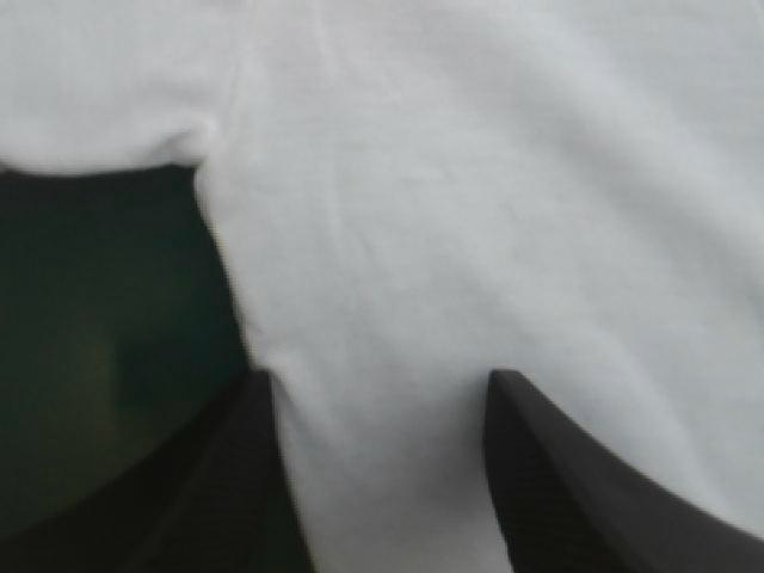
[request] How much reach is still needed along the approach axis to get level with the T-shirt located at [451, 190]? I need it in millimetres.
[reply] 16
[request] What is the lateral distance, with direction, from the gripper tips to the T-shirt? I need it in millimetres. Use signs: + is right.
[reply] +14
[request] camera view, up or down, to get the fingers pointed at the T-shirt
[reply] up
